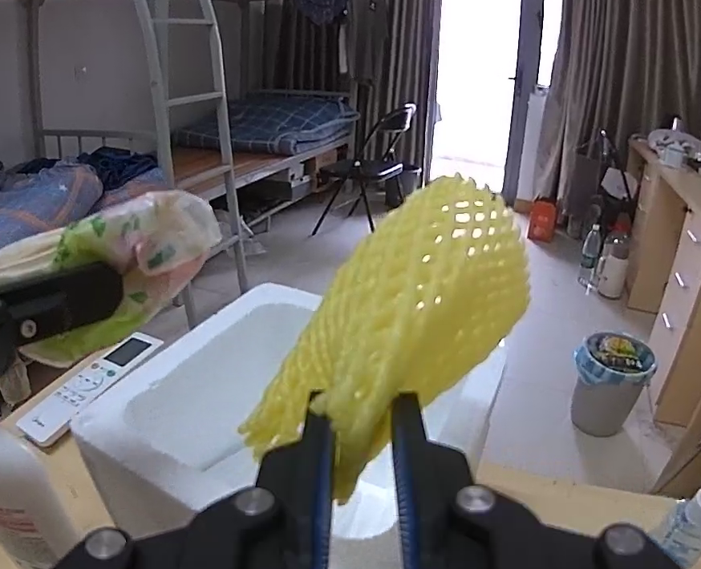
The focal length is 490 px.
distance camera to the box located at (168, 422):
0.253 m
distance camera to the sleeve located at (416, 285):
0.126 m
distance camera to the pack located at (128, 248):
0.143 m
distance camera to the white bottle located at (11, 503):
0.207 m
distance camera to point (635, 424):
1.463 m
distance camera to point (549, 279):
2.479 m
